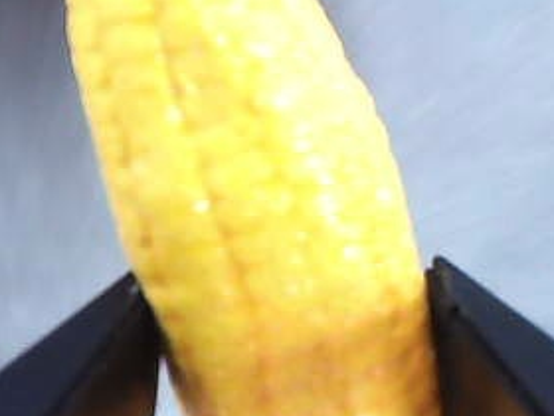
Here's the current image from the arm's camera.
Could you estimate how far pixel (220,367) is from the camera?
About 10.8 cm
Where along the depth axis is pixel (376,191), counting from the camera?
About 10.6 cm
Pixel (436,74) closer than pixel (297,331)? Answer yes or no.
No
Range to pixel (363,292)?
About 10.4 cm
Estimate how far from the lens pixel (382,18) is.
About 25.3 cm
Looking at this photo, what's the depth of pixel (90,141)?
About 23.8 cm
